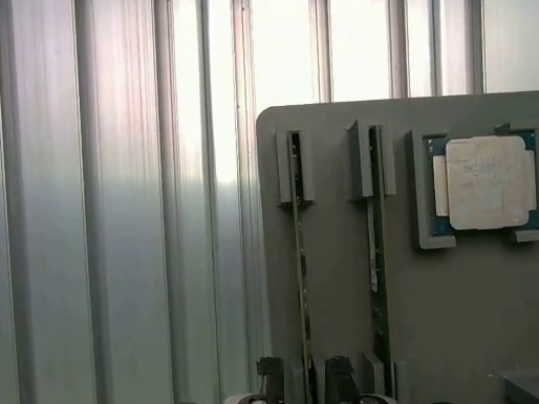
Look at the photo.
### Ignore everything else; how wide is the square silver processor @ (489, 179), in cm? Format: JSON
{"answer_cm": 4.8}

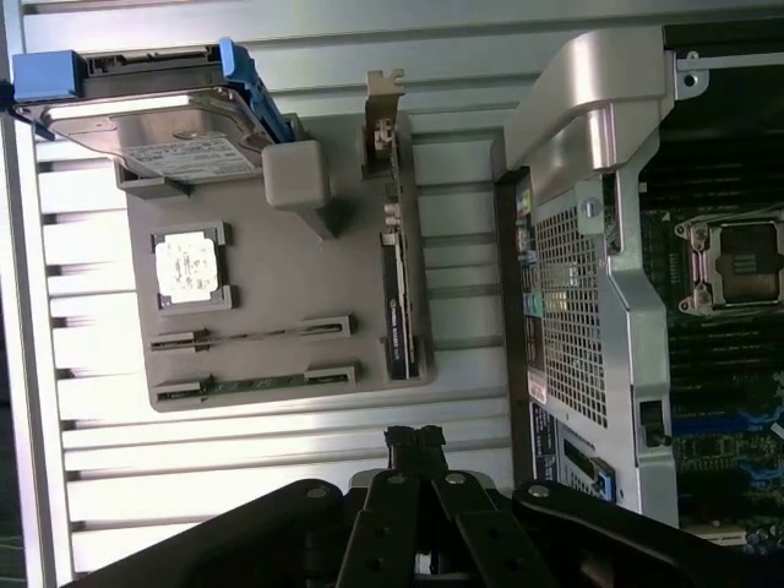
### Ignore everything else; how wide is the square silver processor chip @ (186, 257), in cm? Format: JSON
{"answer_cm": 4.5}

